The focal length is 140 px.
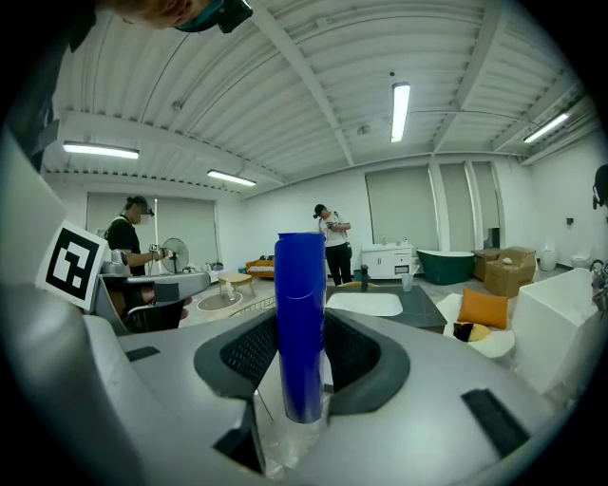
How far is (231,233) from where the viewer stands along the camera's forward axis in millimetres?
4339

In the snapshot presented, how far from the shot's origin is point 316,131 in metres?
1.987

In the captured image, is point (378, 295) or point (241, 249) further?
point (241, 249)

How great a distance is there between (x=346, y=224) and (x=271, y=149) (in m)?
1.952

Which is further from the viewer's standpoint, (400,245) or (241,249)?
(241,249)

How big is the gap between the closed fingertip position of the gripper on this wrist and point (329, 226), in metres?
2.352

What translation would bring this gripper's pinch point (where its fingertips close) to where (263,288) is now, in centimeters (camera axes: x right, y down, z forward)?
(-93.8, 106.6, 309.9)

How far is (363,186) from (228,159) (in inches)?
112.88

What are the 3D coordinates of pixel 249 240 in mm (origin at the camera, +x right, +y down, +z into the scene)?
(-1883, -4, 4762)

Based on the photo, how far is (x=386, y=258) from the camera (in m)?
2.488

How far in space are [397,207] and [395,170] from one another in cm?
86.8

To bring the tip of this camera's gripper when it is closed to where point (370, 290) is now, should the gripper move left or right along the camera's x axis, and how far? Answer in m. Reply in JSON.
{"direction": "right", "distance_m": 0.466}

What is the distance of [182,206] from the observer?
3.152 metres

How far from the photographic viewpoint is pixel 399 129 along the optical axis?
1456mm

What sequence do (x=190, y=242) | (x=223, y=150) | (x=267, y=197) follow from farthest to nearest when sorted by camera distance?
(x=267, y=197) → (x=190, y=242) → (x=223, y=150)

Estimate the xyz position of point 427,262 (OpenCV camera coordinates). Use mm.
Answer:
(2270, 401, 2132)

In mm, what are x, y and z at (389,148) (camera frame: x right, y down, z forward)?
(1818, -1969, 2462)

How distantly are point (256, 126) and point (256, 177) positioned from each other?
6.511ft

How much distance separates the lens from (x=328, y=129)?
1.939m

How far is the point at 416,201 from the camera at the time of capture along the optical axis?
8.517 feet

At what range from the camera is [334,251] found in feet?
7.858

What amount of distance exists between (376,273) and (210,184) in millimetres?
4739

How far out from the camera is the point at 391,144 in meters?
2.304

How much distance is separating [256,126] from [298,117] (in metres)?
0.635

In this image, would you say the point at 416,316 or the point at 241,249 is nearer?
the point at 416,316

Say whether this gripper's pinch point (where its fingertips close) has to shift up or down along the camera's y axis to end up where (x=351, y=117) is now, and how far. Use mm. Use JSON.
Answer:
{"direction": "up", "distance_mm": 1865}

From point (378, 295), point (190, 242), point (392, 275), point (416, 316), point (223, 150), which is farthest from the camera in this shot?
point (190, 242)
